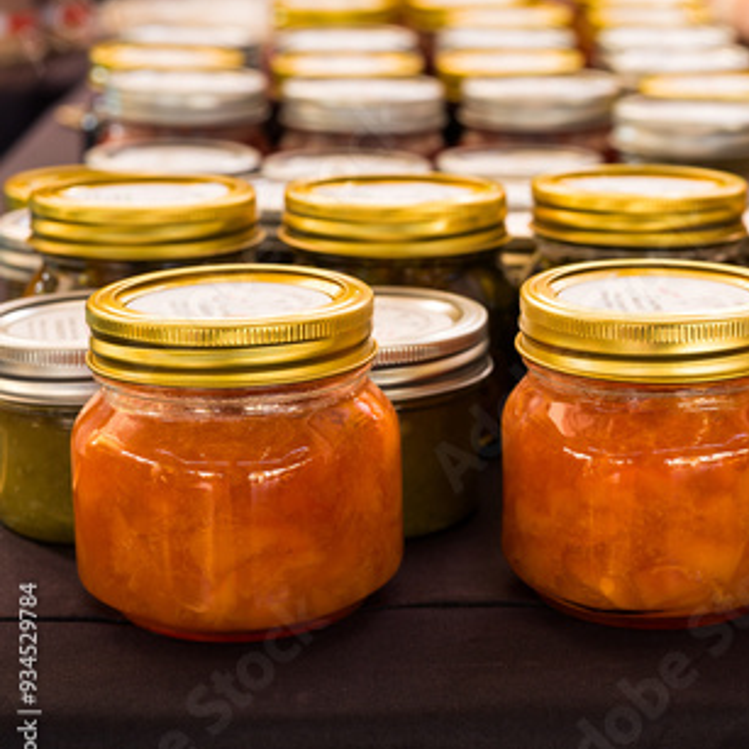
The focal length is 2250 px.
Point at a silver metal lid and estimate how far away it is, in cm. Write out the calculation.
Pixel: (176, 157)
Edges: (86, 157), (262, 157)
Size in pixels = 262 - 86 = 176 px
Physical size ≈ 7.0 cm
Depth = focal length · physical size / size in pixels = 2250 · 7.0 / 176 = 89.5 cm
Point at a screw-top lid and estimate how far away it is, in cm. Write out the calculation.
Pixel: (230, 328)
Edges: (91, 330), (372, 320)
Size in pixels = √((372 - 91)² + (330 - 320)²) = 281 px
Physical size ≈ 7.2 cm
Depth = focal length · physical size / size in pixels = 2250 · 7.2 / 281 = 57.7 cm
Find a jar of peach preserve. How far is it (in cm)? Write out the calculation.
Pixel: (235, 455)
Edges: (230, 269), (240, 640)
Size in pixels = √((240 - 230)² + (640 - 269)²) = 371 px
Physical size ≈ 9.6 cm
Depth = focal length · physical size / size in pixels = 2250 · 9.6 / 371 = 58.2 cm
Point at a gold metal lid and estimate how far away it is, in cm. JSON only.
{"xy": [659, 320], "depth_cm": 58.3}
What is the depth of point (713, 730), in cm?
58.0
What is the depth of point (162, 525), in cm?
58.1
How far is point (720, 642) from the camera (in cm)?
61.0
